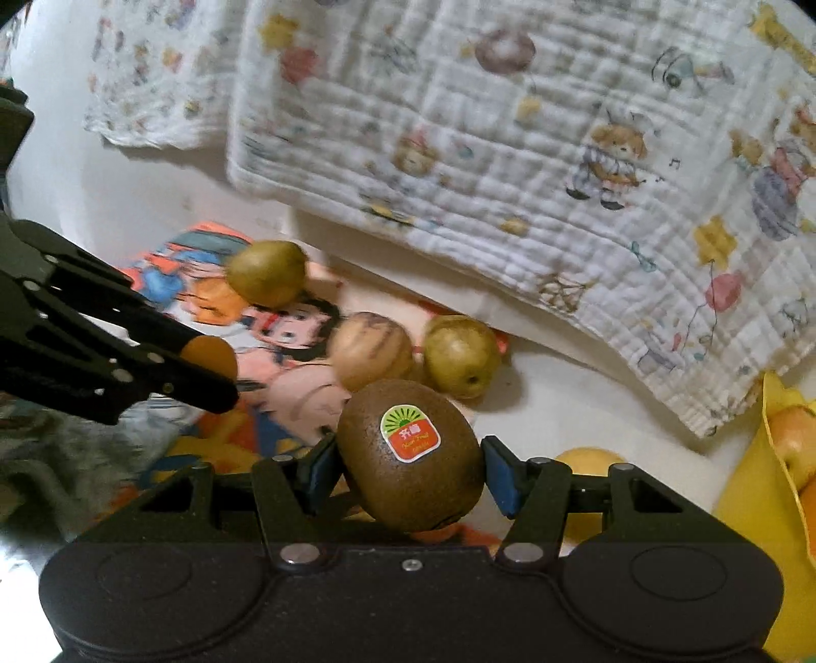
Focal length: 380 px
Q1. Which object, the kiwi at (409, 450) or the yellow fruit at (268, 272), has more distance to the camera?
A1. The yellow fruit.

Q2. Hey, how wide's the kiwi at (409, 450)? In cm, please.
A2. Approximately 4.5 centimeters.

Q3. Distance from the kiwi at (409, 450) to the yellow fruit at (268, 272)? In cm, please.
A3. Approximately 21.3 centimeters.

